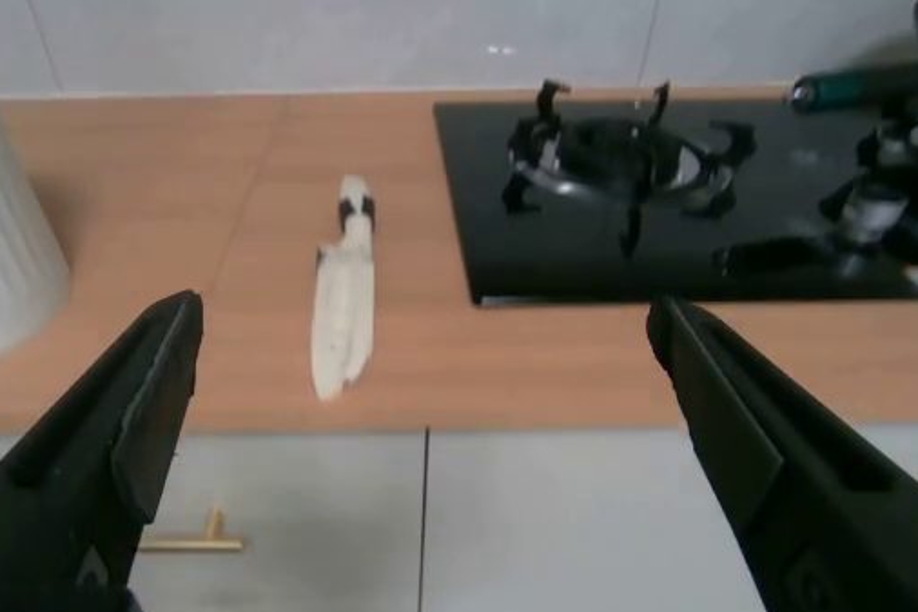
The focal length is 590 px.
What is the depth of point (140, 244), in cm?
46.0
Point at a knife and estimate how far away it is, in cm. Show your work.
Pixel: (340, 318)
Endpoints: (315, 287), (375, 288)
Size in the image = sqrt((375 - 315)^2 + (288 - 287)^2) = 60 px
Physical size: about 4.0 cm
Distance = focal length * physical size / size in the image = 590 * 4.0 / 60 = 39.3 cm
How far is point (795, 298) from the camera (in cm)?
41.3
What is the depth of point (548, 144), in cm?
58.3
